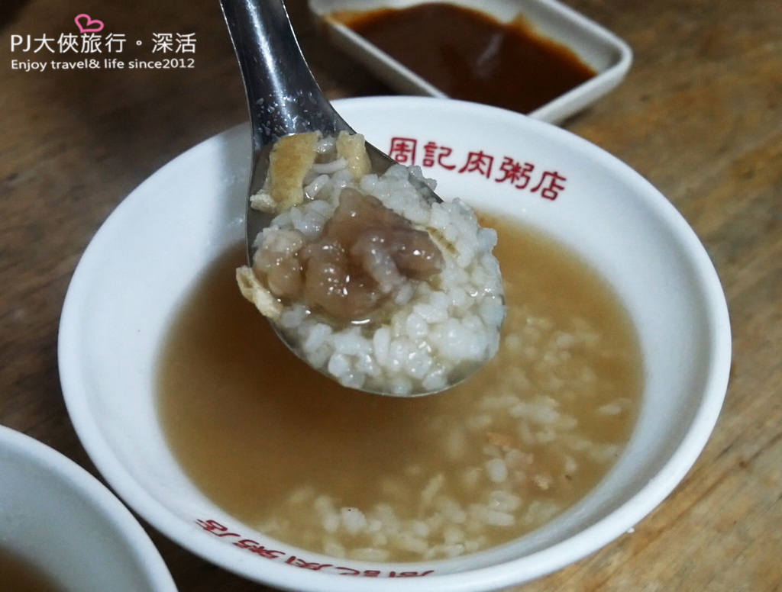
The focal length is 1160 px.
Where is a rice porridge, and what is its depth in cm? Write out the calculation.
Position in the image: (408, 445)
Opposite edges: (169, 445), (639, 397)
Size in pixels = √((639 − 169)² + (445 − 397)²) = 472 px
Actual size ≈ 11.3 cm
Depth = focal length × actual size ÷ size in pixels = 1160 × 11.3 ÷ 472 = 27.8 cm
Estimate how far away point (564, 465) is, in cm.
26.7
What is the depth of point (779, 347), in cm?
30.3
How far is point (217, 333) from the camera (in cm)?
29.5
